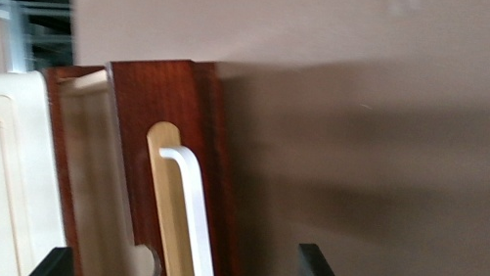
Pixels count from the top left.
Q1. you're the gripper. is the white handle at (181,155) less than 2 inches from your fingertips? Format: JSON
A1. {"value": false}

